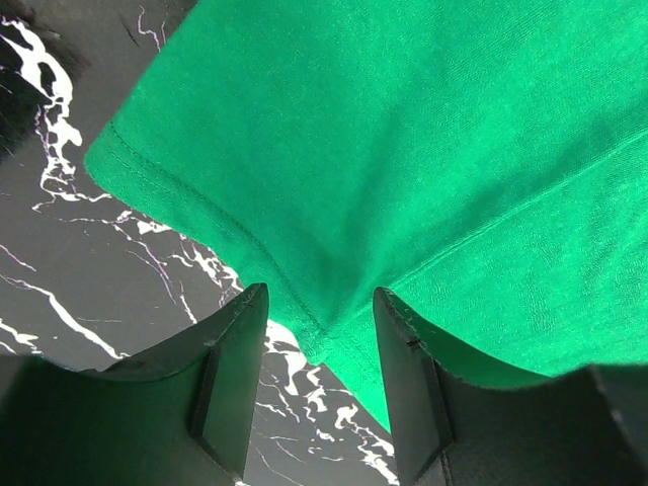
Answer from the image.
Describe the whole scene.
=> A piece of green fabric with stitched hems and a long seam, which looks like part of a shirt, lies on a dark surface with white marble-like veins. Two dark gripper fingers reach in from the bottom of the view, open on either side of the fabric's edge. A dark, blurry patch is visible in the top left corner.
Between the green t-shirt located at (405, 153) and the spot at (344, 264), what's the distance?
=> Approx. 2.0 inches.
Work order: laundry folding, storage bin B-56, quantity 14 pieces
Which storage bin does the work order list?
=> Bin B-56
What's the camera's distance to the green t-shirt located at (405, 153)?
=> Approx. 5.6 inches.
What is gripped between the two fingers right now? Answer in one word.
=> Nothing
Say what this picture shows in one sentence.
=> An open dark gripper is positioned over the edge of a green, shirt-like piece of fabric on a black surface with white marble-style veining.
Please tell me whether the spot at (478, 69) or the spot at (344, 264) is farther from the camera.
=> The spot at (344, 264).
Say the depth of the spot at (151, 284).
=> Approx. 7.4 inches.
